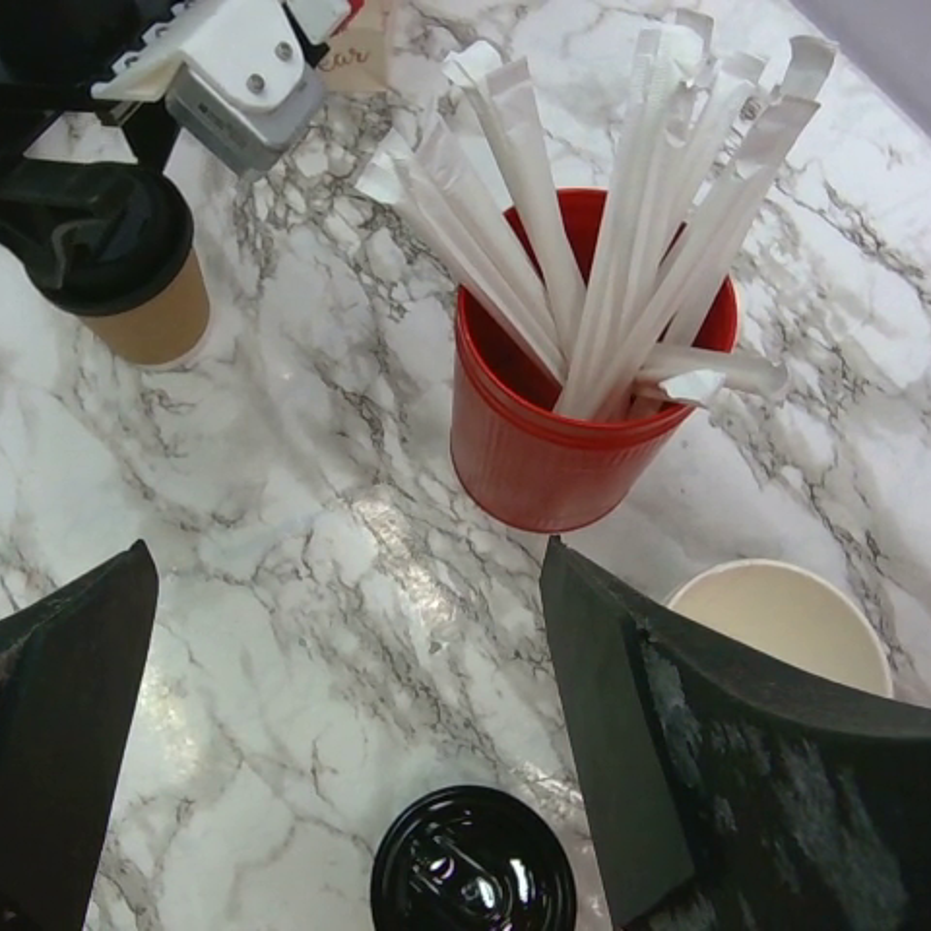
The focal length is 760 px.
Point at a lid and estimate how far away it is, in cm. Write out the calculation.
Position in the image: (470, 862)
Edge pixels: (377, 858), (565, 858)
Size in the image = 565 − 377 = 188 px
True size ≈ 8.3 cm
Depth = focal length × true size / size in the image = 760 × 8.3 / 188 = 33.6 cm
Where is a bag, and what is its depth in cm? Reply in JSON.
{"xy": [357, 63], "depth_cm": 50.7}
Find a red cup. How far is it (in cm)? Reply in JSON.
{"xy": [542, 470], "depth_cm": 32.7}
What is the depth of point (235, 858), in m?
0.375
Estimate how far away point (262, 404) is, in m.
0.456
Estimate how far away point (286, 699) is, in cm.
39.9
